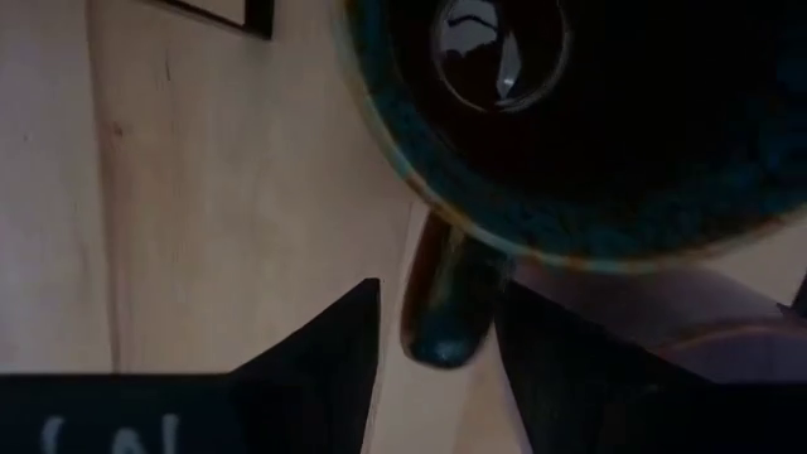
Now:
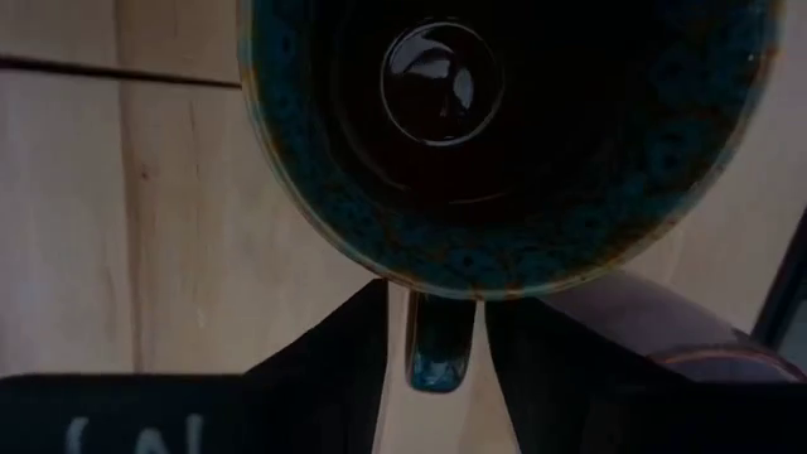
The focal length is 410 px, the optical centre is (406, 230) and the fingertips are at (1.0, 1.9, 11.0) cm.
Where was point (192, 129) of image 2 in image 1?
[168, 81]
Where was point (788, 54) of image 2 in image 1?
out of view
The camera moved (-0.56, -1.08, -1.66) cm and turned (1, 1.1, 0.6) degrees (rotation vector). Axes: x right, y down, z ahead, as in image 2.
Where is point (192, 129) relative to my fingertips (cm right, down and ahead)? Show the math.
Match in image 1: (168, 81)
Lens distortion: small
Corrected for the turn = (168, 81) rotated by (-1, -1.1, -0.6) degrees = (157, 90)
Disparity in y = 90 − 129 = -39 px
Pixels from centre = 90 − 230 = -140 px
Depth = (focal length × move down − pixels from centre × move ahead) ÷ disparity = (410 × (-1.08) − (-140) × (-1.66)) ÷ (-39) = (-442.8 − 232.4) ÷ (-39) = -675.2 ÷ (-39) = 17.3 cm
Right of the camera = (x − centre x) × depth ÷ focal length = (192 − 406) × 17.3 ÷ 410 = -9.0 cm
Down from the camera = (y − centre y) × depth ÷ focal length = (129 − 230) × 17.3 ÷ 410 = -4.3 cm
Offset = (right, down, depth) − fingertips = (-9.0, -4.3, 17.3) − (1.0, 1.9, 11.0) = (-10.0, -6.2, 6.3) cm
Between the fingers? no
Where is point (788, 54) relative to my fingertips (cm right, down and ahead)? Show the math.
Match in image 1: out of view, so can't triangulate
Depth ≈ 18.4 cm
Right of the camera ≈ 17.4 cm
Down from the camera ≈ -8.0 cm
Offset = (right, down, depth) − fingertips = (17.4, -8.0, 18.4) − (1.0, 1.9, 11.0) = (16.4, -9.9, 7.4) cm
Between the fingers? no
